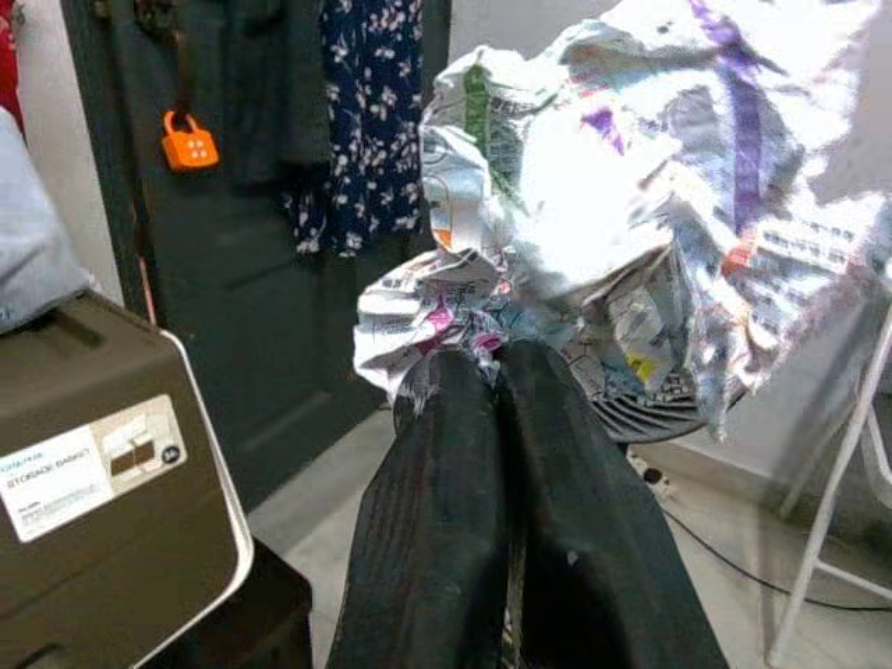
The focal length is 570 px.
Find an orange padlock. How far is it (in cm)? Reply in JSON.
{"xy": [190, 149], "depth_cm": 78.1}
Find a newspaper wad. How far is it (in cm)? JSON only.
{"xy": [630, 219], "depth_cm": 10.4}
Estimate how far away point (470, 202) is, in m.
0.101
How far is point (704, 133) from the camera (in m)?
0.112
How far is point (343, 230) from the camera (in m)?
0.968
